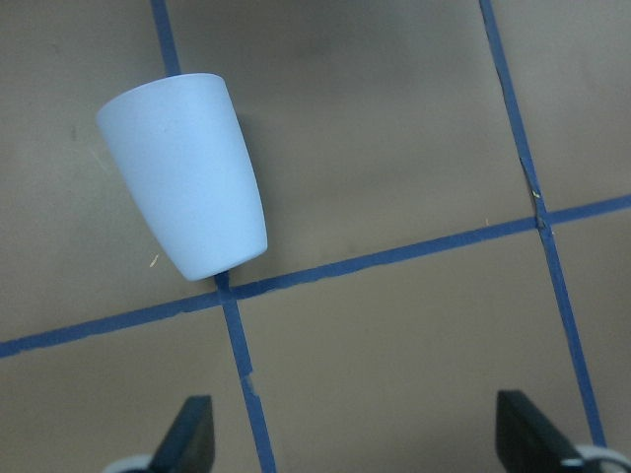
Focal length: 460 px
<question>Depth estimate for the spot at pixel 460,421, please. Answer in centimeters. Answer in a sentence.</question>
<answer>The camera is separated from the spot at pixel 460,421 by 32.5 centimeters.</answer>
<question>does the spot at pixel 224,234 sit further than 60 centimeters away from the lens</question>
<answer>Nope</answer>
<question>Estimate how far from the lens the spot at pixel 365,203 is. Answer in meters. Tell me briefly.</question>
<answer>The depth of the spot at pixel 365,203 is 0.326 meters.</answer>
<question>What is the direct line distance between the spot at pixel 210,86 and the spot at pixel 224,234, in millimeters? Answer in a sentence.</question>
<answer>A string stretched from the spot at pixel 210,86 to the spot at pixel 224,234 would measure 86 millimeters.</answer>
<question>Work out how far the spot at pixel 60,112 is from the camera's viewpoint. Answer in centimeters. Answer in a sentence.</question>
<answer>The camera sees the spot at pixel 60,112 at a depth of 30.1 centimeters.</answer>
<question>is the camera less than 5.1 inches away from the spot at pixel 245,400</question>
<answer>Nope</answer>
